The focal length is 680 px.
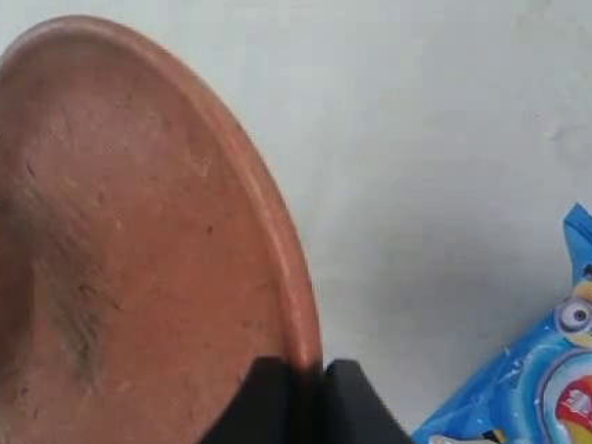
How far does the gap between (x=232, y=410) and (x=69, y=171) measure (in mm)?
100

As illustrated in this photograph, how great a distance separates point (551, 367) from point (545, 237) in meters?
0.075

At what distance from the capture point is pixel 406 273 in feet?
1.010

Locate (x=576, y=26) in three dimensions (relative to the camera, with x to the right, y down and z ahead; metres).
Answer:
(0.115, -0.080, 0.286)

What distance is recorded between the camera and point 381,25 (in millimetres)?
330

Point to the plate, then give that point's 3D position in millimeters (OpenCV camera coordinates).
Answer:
(131, 293), at (-39, 17, 162)

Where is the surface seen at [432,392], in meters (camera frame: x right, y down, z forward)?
(0.059, 0.074, 0.295)

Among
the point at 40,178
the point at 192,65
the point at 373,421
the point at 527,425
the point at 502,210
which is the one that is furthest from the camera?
the point at 192,65

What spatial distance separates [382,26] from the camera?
0.330 metres

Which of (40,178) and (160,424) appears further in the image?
(40,178)

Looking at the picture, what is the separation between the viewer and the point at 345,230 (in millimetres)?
326

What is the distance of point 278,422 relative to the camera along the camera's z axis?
9.1cm

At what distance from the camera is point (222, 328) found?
0.459 ft

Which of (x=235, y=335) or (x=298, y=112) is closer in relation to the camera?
(x=235, y=335)

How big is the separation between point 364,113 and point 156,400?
207 mm

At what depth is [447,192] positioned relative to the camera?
0.995 feet

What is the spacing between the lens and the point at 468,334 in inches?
11.44

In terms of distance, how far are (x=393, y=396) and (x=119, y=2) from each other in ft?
0.942
